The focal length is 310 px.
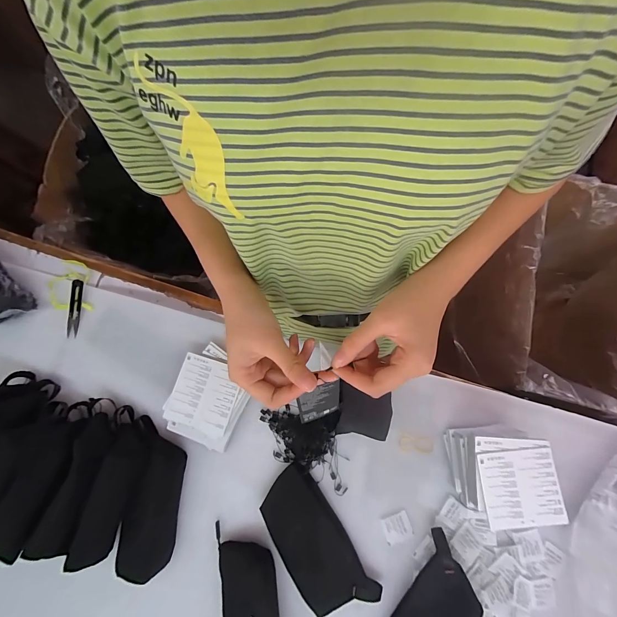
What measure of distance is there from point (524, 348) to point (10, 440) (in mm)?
948

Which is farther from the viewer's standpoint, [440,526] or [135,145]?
[440,526]

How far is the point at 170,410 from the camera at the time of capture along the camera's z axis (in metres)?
0.490

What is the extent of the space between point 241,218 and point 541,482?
48.7 cm

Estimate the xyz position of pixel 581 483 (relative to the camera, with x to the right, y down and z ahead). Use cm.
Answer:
(42.4, 27.0, 47.3)

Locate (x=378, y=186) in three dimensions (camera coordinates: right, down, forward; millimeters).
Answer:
(45, -78, 196)

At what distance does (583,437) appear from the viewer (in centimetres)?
48.9

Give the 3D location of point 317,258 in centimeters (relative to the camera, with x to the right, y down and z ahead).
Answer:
(0.9, -4.6, 28.1)

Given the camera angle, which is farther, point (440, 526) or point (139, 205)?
point (139, 205)

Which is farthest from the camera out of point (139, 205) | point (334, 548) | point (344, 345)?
point (139, 205)

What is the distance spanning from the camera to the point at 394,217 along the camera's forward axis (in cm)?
20.6

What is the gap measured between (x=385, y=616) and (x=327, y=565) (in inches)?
4.48

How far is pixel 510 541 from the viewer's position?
18.52 inches

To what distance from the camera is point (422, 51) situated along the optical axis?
148mm

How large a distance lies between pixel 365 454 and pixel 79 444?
43.3 cm

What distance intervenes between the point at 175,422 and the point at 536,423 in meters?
0.583

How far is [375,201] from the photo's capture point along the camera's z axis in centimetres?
20.4

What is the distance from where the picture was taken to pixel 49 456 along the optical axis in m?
0.450

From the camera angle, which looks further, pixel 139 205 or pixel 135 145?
pixel 139 205

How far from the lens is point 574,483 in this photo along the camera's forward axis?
1.552 feet

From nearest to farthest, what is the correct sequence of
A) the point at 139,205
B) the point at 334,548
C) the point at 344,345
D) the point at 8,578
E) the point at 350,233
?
1. the point at 350,233
2. the point at 344,345
3. the point at 334,548
4. the point at 8,578
5. the point at 139,205

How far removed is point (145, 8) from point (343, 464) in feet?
1.800

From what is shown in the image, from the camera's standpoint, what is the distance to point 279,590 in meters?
0.465
